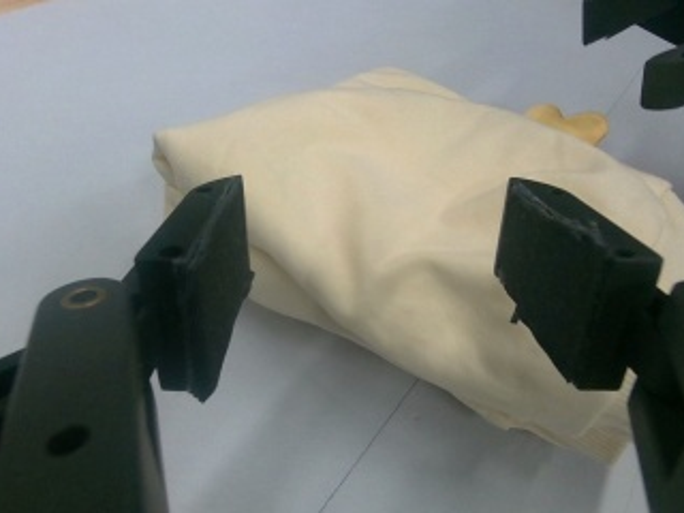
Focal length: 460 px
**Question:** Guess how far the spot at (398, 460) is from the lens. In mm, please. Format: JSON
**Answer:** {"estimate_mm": 172}

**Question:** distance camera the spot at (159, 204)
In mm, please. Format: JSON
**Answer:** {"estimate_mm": 214}

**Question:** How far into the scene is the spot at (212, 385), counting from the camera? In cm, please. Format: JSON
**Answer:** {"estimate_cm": 8.8}

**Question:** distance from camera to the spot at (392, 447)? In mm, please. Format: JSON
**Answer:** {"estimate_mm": 174}

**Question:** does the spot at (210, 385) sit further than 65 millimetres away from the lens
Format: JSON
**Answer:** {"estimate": true}

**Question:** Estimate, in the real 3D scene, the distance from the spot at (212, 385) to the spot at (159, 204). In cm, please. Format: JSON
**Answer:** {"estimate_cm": 14.8}

